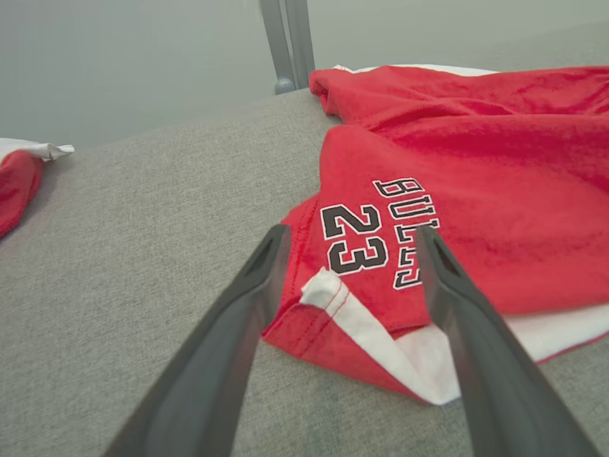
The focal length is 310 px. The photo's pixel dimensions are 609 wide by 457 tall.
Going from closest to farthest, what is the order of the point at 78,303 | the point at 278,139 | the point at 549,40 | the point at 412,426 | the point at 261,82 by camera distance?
the point at 412,426, the point at 78,303, the point at 278,139, the point at 549,40, the point at 261,82

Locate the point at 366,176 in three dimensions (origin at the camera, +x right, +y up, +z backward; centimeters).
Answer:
(3.4, 2.9, -16.7)

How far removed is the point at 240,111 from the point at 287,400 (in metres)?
0.27

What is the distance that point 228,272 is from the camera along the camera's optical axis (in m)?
0.19

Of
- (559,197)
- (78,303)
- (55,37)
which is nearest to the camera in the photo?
(559,197)

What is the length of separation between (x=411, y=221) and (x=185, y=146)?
0.21 metres

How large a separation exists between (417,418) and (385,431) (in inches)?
0.59

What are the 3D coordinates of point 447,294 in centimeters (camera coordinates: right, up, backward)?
(3.7, -1.7, -7.7)

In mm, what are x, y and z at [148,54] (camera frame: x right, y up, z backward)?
(-254, 284, -519)

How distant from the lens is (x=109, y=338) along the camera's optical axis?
0.18 metres

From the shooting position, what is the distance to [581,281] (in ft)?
0.43

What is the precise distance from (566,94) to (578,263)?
6.22 inches

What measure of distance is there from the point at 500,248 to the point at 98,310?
0.22m

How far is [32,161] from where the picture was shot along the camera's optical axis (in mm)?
271

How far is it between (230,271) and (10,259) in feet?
0.53

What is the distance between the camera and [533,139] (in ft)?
0.57

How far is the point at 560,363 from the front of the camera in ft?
0.43

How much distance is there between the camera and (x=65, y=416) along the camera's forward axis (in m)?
0.16

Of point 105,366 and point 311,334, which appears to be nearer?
point 311,334

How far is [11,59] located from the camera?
472 mm

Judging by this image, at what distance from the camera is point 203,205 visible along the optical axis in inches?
8.90

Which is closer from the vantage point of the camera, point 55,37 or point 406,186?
point 406,186

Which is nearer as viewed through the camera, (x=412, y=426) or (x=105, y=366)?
(x=412, y=426)
